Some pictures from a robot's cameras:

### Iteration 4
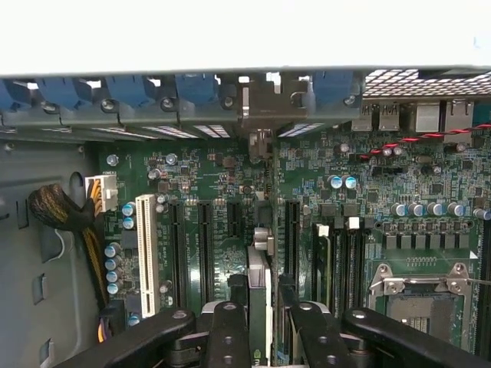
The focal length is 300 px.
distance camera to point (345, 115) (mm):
102
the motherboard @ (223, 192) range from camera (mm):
213
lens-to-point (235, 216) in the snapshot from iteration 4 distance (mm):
208
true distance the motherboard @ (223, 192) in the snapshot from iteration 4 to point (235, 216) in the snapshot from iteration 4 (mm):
20

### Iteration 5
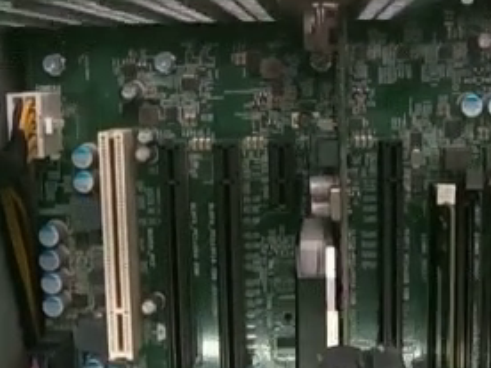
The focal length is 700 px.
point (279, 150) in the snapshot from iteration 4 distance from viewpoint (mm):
211
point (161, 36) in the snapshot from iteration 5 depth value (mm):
264
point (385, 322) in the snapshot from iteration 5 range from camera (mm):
268
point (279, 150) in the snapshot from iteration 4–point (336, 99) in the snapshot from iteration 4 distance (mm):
114
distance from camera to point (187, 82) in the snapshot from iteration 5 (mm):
265
